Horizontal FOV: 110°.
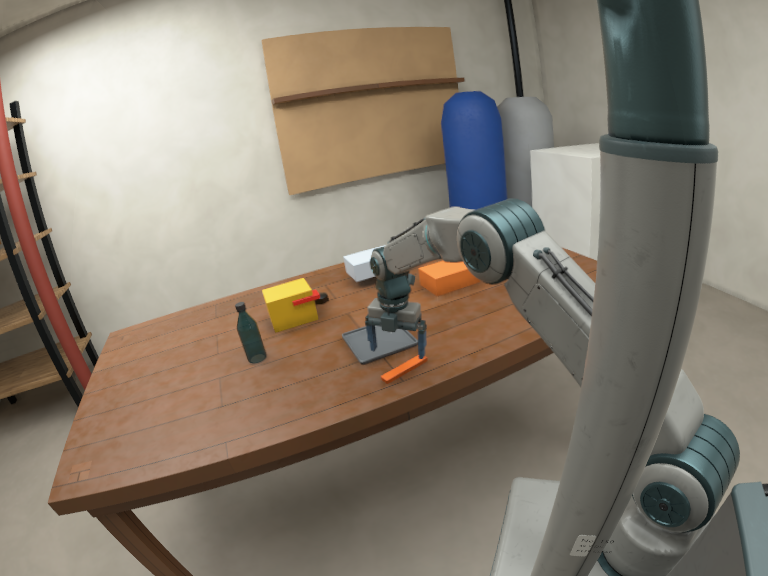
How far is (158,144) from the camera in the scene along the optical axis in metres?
2.603

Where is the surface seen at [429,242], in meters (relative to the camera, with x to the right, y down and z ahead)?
(0.069, -0.069, 0.603)

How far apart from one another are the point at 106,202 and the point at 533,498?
3319mm

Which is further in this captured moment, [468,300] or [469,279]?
[469,279]

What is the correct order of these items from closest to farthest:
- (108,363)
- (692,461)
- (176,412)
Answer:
(692,461) → (176,412) → (108,363)

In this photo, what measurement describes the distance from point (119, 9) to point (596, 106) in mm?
4289

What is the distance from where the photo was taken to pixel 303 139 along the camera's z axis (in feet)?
9.789

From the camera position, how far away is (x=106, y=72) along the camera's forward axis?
2217 mm

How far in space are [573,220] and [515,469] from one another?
5.897ft

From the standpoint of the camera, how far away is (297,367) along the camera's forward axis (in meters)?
1.053

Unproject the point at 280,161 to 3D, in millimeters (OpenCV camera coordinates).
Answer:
(-839, -1025, 3048)

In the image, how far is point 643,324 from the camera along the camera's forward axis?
0.140 m

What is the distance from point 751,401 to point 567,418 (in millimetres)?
1158

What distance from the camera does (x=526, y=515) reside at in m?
0.499

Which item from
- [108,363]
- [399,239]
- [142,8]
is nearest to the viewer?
[399,239]

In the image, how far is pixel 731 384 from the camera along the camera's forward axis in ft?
5.389

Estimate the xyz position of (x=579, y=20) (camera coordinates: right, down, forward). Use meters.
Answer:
(1.906, -2.607, 2.948)

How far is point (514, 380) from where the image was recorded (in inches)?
84.17

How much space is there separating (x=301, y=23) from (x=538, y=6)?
8.402ft

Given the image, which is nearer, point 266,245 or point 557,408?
point 557,408

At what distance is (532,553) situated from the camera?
438 millimetres

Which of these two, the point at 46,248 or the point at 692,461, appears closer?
the point at 692,461

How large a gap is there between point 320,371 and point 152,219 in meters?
2.542
